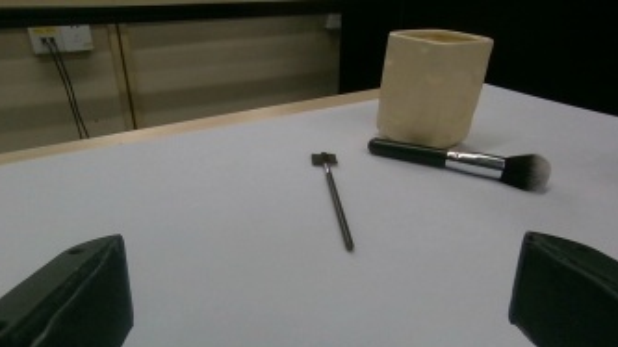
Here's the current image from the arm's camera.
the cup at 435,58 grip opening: 9.6 cm
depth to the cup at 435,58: 37.0 cm
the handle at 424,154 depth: 39.5 cm
